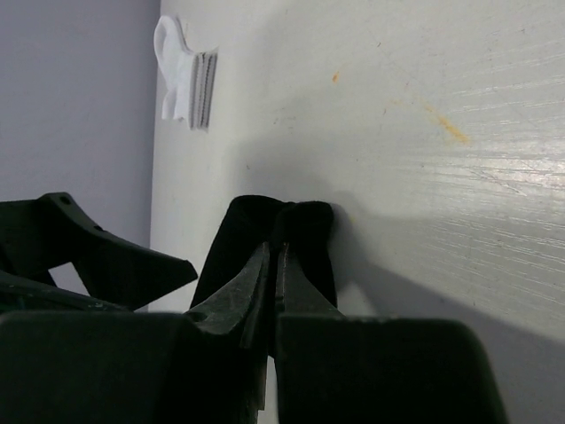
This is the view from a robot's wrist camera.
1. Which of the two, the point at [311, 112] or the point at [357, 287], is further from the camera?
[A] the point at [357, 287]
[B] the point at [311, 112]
[B]
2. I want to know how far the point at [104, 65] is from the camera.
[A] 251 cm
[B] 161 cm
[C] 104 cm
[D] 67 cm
[D]
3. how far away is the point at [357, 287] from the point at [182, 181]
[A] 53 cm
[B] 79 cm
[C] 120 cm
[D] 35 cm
[D]
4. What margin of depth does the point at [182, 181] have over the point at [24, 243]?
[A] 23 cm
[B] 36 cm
[A]
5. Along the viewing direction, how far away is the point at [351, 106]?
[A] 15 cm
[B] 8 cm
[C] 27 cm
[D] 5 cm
[A]
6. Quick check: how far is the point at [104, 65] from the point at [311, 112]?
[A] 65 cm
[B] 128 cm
[A]
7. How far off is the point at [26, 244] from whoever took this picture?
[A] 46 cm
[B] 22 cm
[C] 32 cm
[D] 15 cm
[B]
